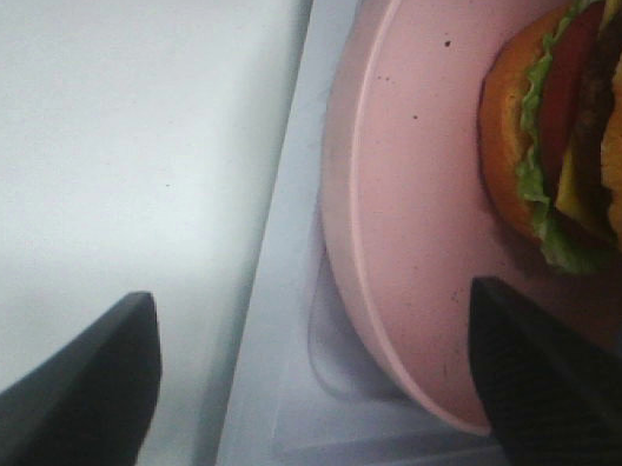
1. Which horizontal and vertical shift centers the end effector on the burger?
right: 10.2cm / up: 1.4cm
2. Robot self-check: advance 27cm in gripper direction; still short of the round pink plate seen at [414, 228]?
no
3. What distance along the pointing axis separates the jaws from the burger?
10.7cm
